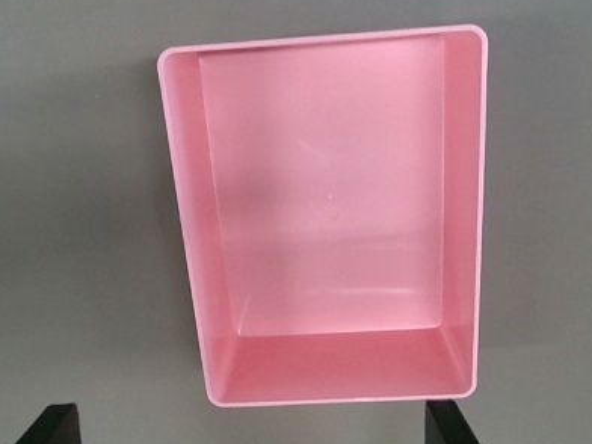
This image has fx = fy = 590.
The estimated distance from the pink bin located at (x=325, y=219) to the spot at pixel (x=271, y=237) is 2 inches.
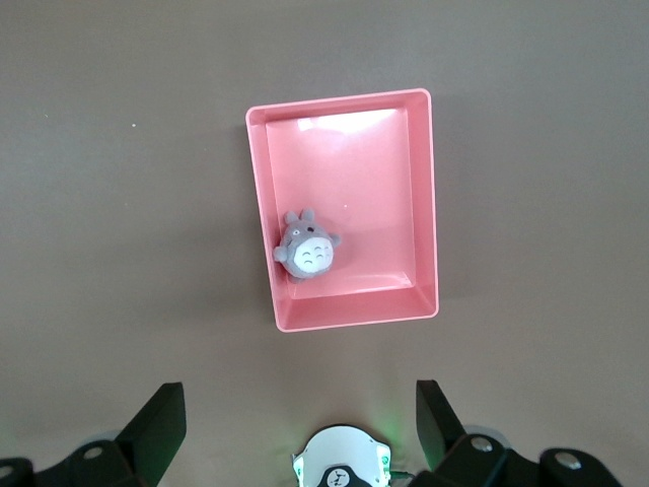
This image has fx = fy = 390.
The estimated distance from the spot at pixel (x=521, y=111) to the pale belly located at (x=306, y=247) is 15 inches.
